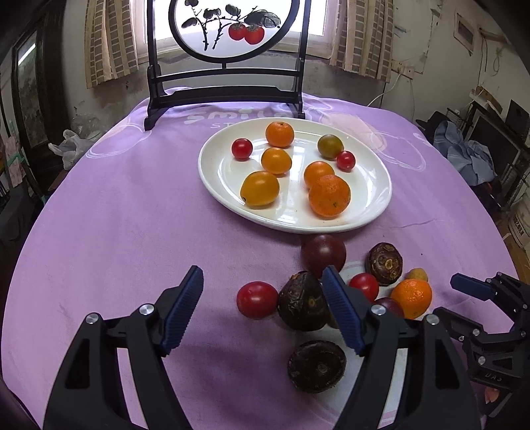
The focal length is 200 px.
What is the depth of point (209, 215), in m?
0.216
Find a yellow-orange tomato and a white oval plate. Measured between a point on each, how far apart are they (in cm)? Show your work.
Yellow-orange tomato: at (277, 161), depth ≈ 24.3 cm
White oval plate: at (223, 175), depth ≈ 25.5 cm
Gap in the image plane ≈ 6.9 cm
Depth gap = 25.5 − 24.3 = 1.2 cm
Straight-line distance = √(gap in the image plane² + depth gap²) = √(6.9² + 1.2²) = 7.0 cm
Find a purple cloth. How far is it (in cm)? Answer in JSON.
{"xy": [133, 215], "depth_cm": 20.6}
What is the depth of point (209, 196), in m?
0.235
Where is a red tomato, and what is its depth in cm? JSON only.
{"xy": [256, 299], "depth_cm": 13.8}
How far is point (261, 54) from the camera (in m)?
0.783
